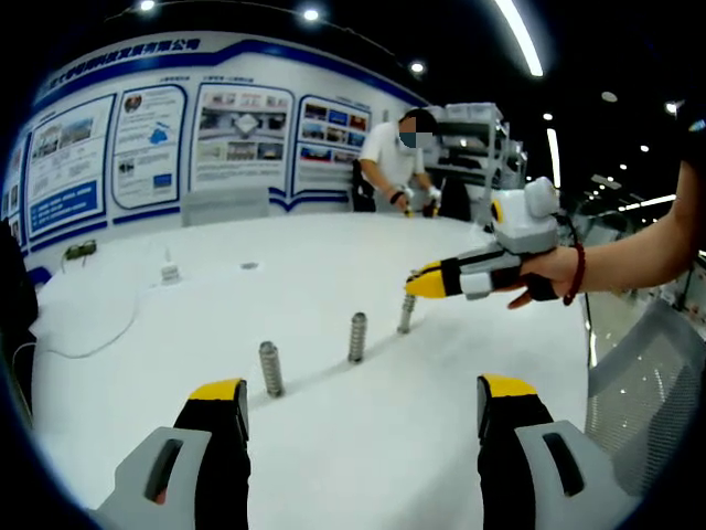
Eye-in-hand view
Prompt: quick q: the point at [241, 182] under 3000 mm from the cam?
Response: Yes

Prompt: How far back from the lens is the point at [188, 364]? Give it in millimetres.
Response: Looks like 188 mm.

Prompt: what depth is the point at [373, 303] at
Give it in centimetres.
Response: 36.7 cm, roughly.

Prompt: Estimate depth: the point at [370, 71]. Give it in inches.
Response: It's about 85.1 in away.

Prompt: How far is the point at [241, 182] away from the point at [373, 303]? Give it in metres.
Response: Just about 2.026 m.

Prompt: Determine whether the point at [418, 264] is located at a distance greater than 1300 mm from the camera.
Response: No

